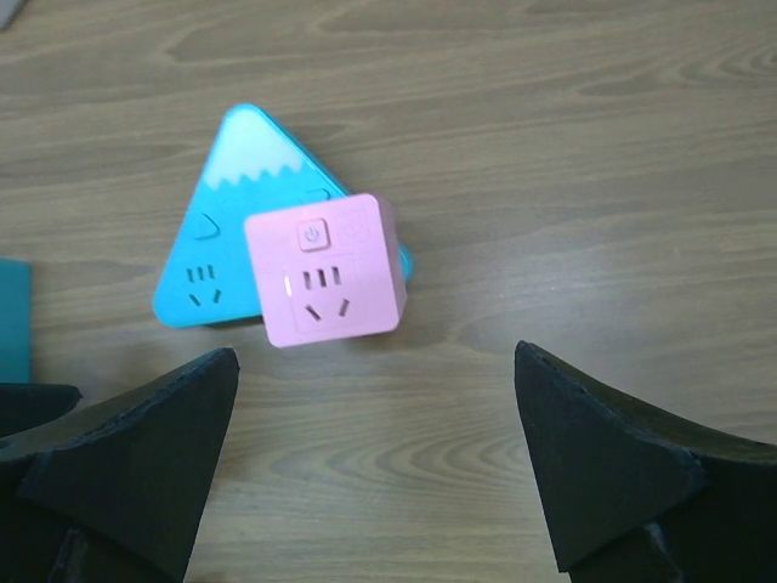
Operator: Would a leftward sideways sweep of the gripper, in the camera's view, be the direction that could clip the teal triangular power strip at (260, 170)?
Robot: yes
Operator: Turning the camera which way, right or left, would succeed in moving the teal triangular power strip toward the centre of the frame?
Robot: left
